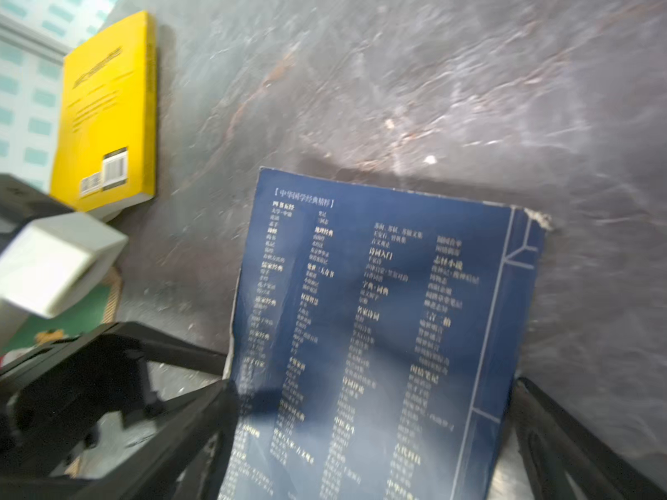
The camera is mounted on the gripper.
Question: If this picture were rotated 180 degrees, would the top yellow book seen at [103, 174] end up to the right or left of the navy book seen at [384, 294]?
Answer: right

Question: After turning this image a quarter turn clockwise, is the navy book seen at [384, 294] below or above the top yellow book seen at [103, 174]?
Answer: below

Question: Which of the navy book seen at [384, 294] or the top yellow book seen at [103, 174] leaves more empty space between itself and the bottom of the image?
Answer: the top yellow book

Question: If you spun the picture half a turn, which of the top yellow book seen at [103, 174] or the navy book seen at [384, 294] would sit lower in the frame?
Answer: the top yellow book

